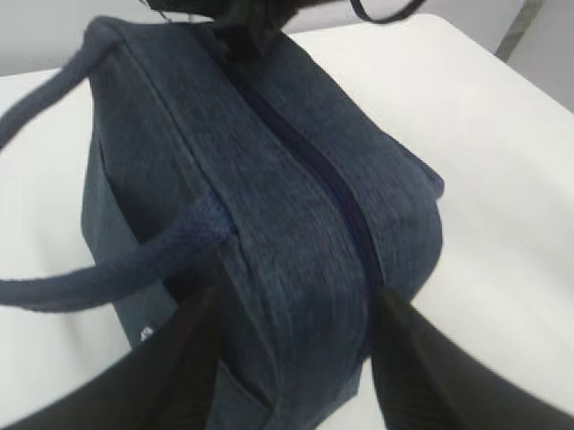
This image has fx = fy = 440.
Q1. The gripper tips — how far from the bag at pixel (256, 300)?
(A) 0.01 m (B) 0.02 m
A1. (B)

